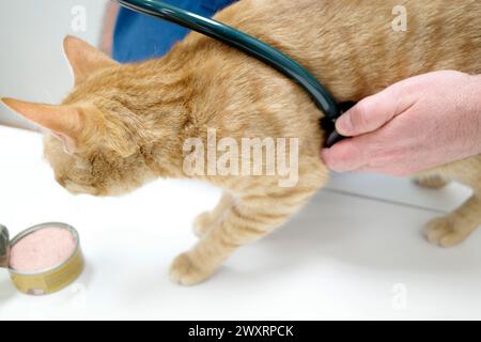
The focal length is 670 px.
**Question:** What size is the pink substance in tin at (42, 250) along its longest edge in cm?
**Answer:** 7.0

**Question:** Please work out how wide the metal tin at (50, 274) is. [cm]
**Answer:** 7.8

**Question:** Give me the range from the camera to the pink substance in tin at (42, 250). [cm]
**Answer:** 67.9

